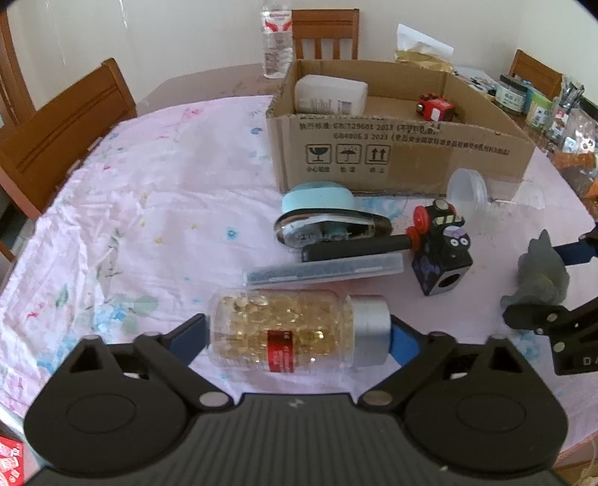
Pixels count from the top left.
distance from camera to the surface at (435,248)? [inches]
Approximately 6.1 inches
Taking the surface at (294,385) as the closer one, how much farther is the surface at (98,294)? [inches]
Approximately 1.5 inches
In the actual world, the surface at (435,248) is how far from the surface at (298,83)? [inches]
Approximately 10.3 inches
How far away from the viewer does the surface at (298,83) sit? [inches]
Approximately 11.7 inches
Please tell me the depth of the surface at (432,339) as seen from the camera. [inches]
Approximately 3.7 inches
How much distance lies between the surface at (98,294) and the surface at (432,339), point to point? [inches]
Approximately 9.1 inches
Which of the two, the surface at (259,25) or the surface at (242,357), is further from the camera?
The surface at (259,25)
